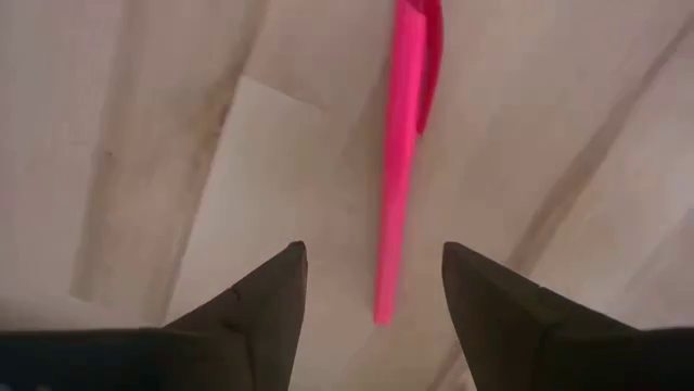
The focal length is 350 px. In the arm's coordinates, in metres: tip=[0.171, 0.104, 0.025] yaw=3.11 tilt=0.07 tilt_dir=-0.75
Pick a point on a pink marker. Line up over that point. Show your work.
Pink marker: pixel (418, 37)
Spot straight below the gripper: (374, 213)
Offset right in the picture ≈ 0.013 m
Offset up in the picture ≈ 0.067 m
Picture right, in the arm's axes = (cos(yaw), sin(yaw)) = (cos(3.11), sin(3.11)) = (-1.000, 0.032)
Picture up, in the arm's axes = (-sin(yaw), cos(yaw)) = (-0.032, -1.000)
Move = offset right · picture right + offset up · picture up = 0.013 · (-1.000, 0.032) + 0.067 · (-0.032, -1.000) = (-0.015, -0.067) m
Target = tip + move = (0.171, 0.104) + (-0.015, -0.067) = (0.156, 0.037) m
Length of the move = √((-0.015)² + (-0.067)²) = 0.069 m
Lined up already (within 0.02 m)? 0.069 ≥ 0.02, so no
